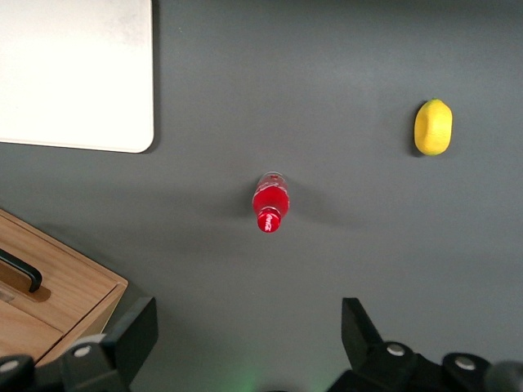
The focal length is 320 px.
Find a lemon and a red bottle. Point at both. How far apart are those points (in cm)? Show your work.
Lemon: pixel (432, 127), depth ≈ 46.9 cm
Red bottle: pixel (270, 202), depth ≈ 40.6 cm
Offset across the image ≈ 26.8 cm
Depth offset = 46.9 - 40.6 = 6.3 cm
Total distance = √(offset across the image² + depth offset²) = √(26.8² + 6.3²) = 27.5 cm
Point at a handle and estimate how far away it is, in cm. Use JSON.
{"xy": [29, 270], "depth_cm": 47.1}
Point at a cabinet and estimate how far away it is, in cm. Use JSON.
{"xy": [65, 286], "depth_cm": 52.4}
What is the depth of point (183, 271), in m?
0.61
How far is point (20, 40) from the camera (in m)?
0.51
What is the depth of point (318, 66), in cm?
50.1
